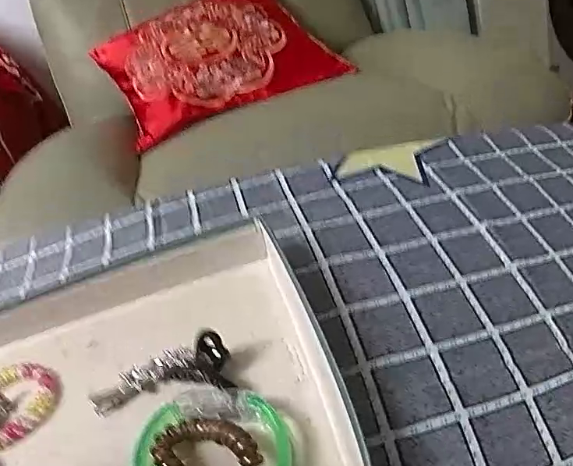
Operator: How much farther than the tablecloth at (x=559, y=373) is the surface at (x=47, y=314) from the camera? Answer in millimetres. Number only.
Robot: 76
Operator: Tell me the distance from the viewpoint to the silver hair clip at (x=138, y=385). Answer in millimetres. Number only.
Robot: 242
Operator: Tell me the distance between the surface at (x=20, y=4) and the silver hair clip at (x=138, y=385). Answer in millimetres. Number only.
Robot: 1537
Operator: What's the depth of the surface at (x=397, y=236) in this frame? Answer in millimetres. Number only.
Robot: 326
Operator: please estimate depth for the surface at (x=183, y=343)
Answer in millimetres. Number only.
Robot: 272
